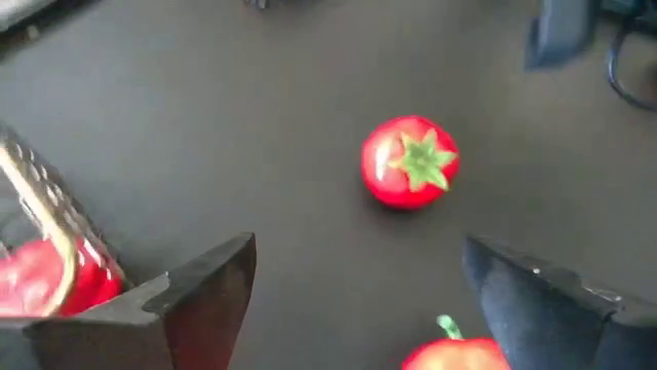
1. open gripper how much for the round red tomato at pixel (409,155) (centimeters)?
About 6.6 cm.
2. How far does the wrinkled red bell pepper at pixel (33,267) lie from the point of view of this shot (centimeters)?
I'd say 20.0 cm.
